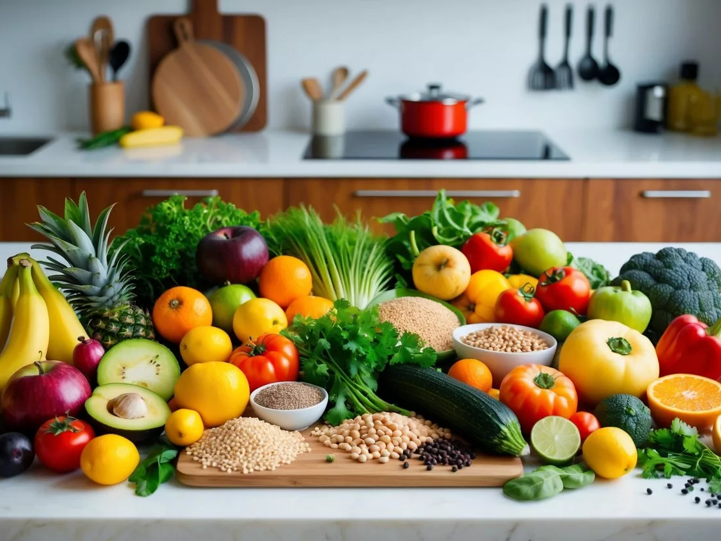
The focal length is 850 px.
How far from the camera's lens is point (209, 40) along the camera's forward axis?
3.76m

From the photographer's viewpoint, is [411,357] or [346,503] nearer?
[346,503]

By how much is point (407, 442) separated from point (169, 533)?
1.21ft

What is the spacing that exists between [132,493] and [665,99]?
10.8ft

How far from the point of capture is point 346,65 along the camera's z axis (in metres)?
3.85

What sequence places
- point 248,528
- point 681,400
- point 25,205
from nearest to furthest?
point 248,528 → point 681,400 → point 25,205

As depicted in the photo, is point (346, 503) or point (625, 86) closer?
point (346, 503)

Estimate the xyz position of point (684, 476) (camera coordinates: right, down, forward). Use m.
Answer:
(0.46, 0.29, 1.22)

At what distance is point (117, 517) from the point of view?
3.64ft

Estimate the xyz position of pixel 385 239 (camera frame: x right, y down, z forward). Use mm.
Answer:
(58, -73, 2011)

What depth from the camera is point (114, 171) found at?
3.12 meters

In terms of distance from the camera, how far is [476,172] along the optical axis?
3172 millimetres

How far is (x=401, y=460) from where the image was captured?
48.7 inches

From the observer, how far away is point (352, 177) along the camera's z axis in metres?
3.18

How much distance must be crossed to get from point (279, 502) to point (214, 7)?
3.00 metres

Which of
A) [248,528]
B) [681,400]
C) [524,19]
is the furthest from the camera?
[524,19]

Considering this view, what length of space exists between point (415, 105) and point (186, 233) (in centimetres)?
184

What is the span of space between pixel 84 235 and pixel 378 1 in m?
2.59

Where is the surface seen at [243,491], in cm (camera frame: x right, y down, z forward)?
(-16, 31, 119)

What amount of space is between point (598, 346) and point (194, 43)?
9.17 feet

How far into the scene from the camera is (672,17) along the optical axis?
3.81 meters

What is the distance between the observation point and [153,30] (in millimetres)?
3759

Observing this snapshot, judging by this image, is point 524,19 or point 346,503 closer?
point 346,503
